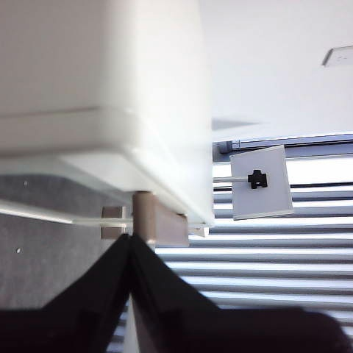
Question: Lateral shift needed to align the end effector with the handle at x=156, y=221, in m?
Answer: 0.014 m right

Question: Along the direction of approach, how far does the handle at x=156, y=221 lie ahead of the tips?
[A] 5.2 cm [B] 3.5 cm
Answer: A

